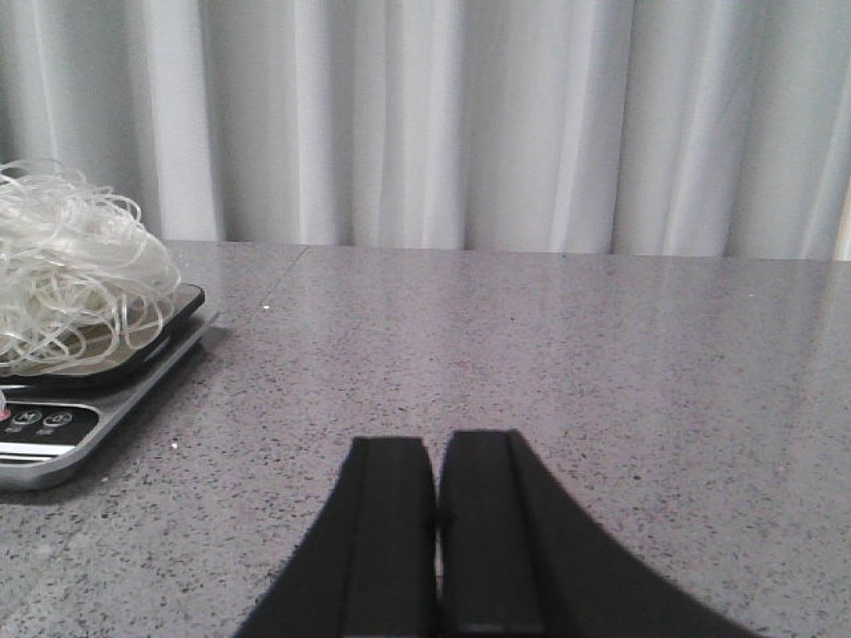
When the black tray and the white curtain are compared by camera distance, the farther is the white curtain.
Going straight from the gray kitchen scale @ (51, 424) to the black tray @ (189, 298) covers 0.140 m.
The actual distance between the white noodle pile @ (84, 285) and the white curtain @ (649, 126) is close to 0.566 m.
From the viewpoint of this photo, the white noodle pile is 0.347 m away.
